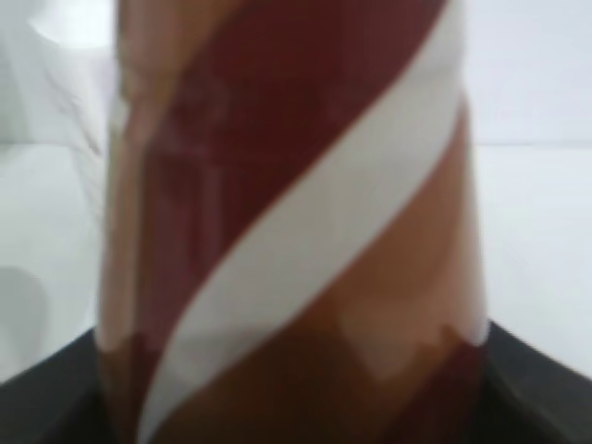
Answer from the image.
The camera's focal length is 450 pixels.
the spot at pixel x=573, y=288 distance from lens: 23.3 cm
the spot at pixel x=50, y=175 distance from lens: 32.5 cm
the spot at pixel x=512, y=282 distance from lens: 23.7 cm
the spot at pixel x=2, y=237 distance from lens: 27.1 cm
